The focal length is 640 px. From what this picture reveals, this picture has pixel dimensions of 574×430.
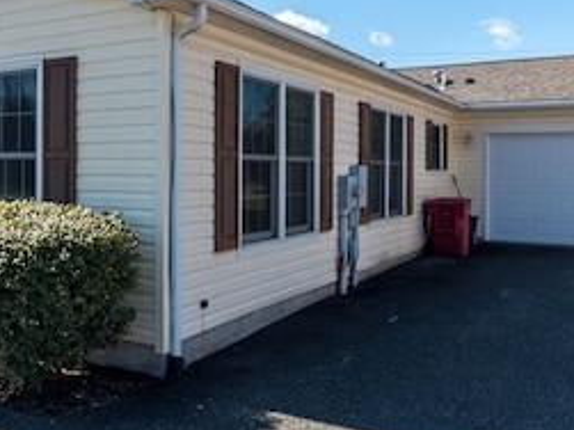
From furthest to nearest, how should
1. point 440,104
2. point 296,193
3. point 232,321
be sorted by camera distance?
point 440,104, point 296,193, point 232,321

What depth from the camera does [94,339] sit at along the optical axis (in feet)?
14.8

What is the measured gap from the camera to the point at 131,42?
4.91m

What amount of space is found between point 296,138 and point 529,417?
11.7 ft

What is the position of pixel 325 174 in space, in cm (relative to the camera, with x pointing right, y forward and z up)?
(41, 758, 50)

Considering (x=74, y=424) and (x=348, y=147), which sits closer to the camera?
(x=74, y=424)

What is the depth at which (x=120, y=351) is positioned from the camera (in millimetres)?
5264

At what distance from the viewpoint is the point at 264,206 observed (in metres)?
6.51

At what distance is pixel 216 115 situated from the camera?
215 inches

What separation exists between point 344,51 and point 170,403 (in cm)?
434

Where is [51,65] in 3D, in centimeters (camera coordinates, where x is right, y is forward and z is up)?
(-205, 526, 130)

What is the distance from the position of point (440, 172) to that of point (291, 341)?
7630 millimetres

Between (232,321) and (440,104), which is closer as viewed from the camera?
(232,321)

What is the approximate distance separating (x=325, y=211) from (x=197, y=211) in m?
2.63

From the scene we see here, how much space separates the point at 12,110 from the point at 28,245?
6.96 feet

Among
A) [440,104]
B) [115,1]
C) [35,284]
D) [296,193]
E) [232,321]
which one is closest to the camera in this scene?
[35,284]

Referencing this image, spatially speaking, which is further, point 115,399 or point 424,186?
point 424,186

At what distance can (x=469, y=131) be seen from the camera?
13532mm

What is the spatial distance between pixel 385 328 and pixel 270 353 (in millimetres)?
1438

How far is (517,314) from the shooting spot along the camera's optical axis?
745 centimetres

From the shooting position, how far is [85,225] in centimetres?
447

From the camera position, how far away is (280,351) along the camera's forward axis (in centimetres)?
583

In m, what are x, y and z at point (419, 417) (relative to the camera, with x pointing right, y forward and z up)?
(0.82, 4.46, -1.27)
